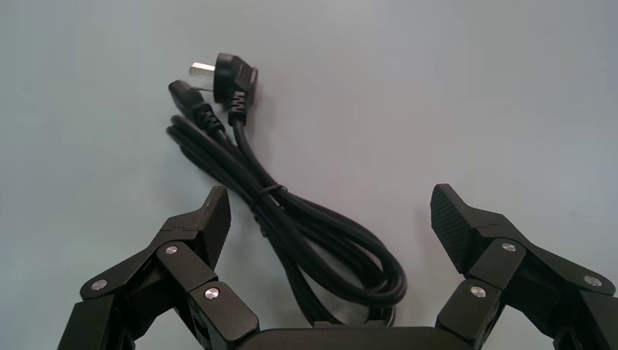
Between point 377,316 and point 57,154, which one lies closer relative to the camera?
point 377,316

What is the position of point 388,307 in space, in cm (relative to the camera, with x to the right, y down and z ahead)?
(4.1, 6.7, 16.4)

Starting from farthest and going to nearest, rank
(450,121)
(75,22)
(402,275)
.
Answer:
(75,22) → (450,121) → (402,275)

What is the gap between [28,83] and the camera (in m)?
0.282

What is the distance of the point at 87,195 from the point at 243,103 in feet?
0.445

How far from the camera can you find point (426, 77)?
244 millimetres

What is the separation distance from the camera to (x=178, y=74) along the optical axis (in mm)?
265

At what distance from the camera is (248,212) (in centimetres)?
21.9

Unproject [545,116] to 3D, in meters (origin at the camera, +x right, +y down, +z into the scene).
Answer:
(0.168, -0.045, 0.224)

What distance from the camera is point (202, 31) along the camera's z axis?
0.926ft

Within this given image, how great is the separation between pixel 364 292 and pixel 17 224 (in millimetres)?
254

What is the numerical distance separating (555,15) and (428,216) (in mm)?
204

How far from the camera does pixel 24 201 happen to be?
237 mm

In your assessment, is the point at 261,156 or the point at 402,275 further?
the point at 261,156

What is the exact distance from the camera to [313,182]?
224mm

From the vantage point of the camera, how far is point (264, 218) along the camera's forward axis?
0.601 ft

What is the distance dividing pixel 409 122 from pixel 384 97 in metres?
0.028

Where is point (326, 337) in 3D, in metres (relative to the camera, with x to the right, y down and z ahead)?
(0.004, 0.041, 0.082)

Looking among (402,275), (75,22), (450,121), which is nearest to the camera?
(402,275)

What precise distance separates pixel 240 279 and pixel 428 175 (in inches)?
5.66

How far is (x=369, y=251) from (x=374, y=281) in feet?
0.059

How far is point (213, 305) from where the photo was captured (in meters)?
0.090
